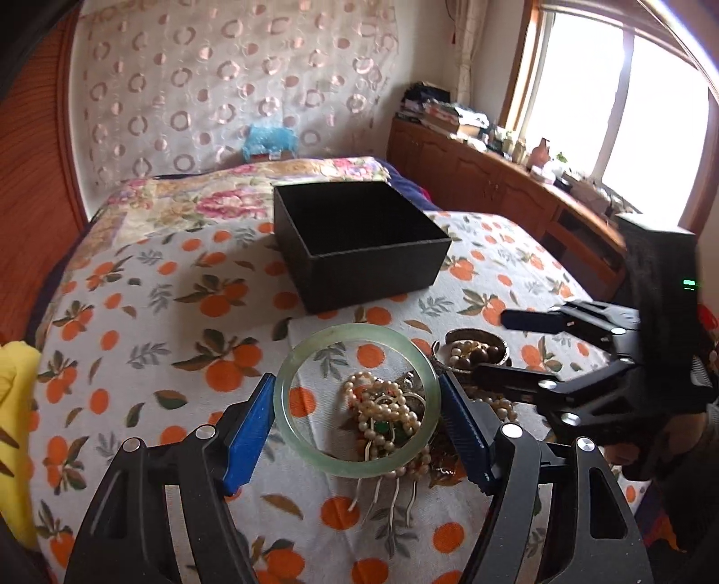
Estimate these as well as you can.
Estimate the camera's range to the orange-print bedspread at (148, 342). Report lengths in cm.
16.8
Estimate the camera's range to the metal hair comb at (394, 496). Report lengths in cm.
13.0
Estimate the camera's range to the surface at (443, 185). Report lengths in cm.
164.5
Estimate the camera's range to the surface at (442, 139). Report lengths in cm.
151.5
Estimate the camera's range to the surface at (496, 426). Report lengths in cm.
7.6
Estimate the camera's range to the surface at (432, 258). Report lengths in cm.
22.9
